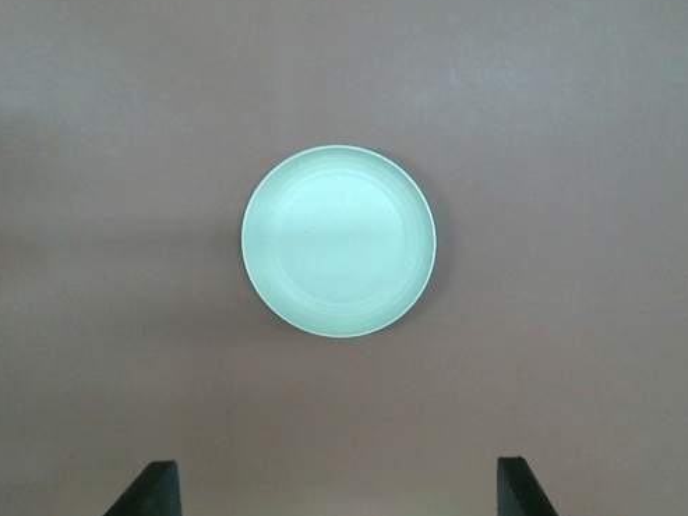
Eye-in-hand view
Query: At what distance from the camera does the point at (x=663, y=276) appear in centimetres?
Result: 61.6
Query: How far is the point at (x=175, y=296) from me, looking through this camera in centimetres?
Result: 68.5
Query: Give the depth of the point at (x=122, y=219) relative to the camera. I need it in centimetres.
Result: 67.0
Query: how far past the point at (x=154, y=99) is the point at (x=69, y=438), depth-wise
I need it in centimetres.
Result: 11.2
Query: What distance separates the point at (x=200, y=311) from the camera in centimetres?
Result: 68.6
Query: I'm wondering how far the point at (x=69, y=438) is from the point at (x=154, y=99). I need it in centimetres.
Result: 47.0
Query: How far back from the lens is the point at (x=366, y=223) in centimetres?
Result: 63.2
